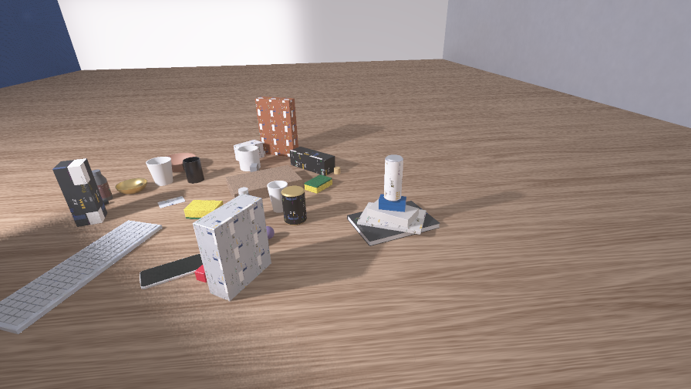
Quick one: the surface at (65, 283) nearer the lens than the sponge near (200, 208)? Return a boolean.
True
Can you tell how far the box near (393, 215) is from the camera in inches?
41.5
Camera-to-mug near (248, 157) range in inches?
59.0
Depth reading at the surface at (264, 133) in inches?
65.7
